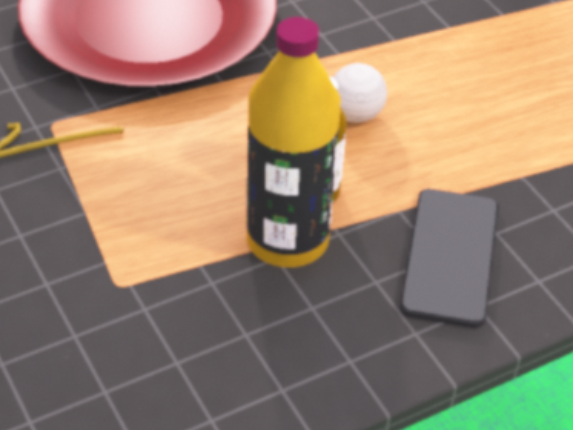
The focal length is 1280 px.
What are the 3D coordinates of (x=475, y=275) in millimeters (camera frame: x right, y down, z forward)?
(152, 49, 1032)

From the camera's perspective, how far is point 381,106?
1145mm

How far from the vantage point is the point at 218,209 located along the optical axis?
3.559ft

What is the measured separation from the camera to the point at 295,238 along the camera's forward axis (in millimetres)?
1018

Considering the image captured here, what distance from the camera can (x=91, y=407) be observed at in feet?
3.089

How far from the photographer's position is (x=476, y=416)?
2.069m

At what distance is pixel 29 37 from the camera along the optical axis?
3.942ft

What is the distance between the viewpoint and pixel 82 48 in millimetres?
1215

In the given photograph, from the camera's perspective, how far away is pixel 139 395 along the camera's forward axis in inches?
37.42

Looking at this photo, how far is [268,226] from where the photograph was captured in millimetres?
1013
